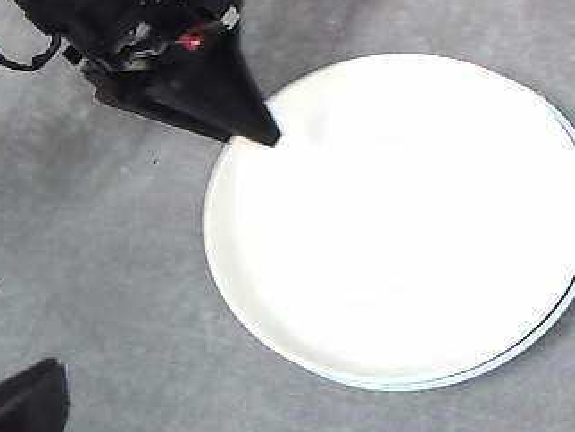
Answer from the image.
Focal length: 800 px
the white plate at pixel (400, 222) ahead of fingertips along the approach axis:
31.2 cm.
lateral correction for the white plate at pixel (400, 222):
Right.
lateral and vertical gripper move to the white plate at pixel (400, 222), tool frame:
Right 2.2 cm, then down 10.9 cm.
